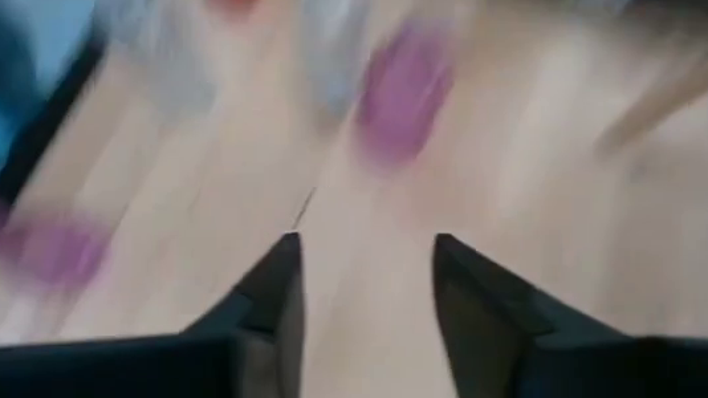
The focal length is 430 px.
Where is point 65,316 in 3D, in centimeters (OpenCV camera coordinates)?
(-22.7, 9.3, 32.4)

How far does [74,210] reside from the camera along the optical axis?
348mm

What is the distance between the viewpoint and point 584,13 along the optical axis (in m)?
0.43

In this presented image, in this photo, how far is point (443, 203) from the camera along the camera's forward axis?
14.43 inches

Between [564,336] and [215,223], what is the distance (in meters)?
0.32

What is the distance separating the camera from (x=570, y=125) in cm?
39.3

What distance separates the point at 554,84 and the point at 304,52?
0.767ft

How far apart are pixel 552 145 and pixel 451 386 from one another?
220 millimetres

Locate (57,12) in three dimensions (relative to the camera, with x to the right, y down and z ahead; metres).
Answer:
(-0.294, -0.185, 0.400)

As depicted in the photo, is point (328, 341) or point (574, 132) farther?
point (574, 132)

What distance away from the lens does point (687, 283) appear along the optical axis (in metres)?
0.36

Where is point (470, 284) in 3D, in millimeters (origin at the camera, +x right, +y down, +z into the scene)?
(22, 16, 83)

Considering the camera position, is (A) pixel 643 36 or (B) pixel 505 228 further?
(A) pixel 643 36

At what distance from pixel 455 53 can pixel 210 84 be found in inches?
9.12

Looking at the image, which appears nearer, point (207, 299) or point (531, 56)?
point (207, 299)

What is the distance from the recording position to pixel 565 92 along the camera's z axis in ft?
1.32

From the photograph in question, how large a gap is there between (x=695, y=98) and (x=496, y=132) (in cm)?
13.6

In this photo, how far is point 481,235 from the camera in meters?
0.36

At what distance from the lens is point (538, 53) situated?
0.41 m

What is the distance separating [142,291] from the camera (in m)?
0.33

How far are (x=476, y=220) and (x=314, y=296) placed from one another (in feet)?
0.48
